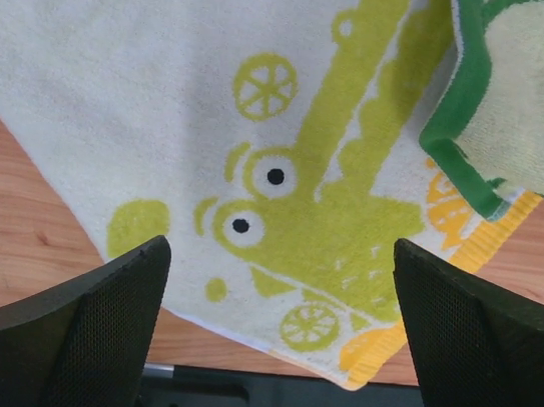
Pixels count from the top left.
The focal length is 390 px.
the point at <527, 158> depth estimate ... 0.17 meters
distance from camera to the point at <315, 182> ... 0.21 meters
closer to camera (the point at <194, 120> vs the point at <495, 262>) ... The point at <194, 120>
depth at the point at <280, 97> ... 0.19 meters
the point at <466, 214> z distance from camera ... 0.22 meters
measured depth of the point at <294, 211> ... 0.22 meters
point-to-point distance the point at <294, 211>–the point at <315, 182> ... 0.02 meters
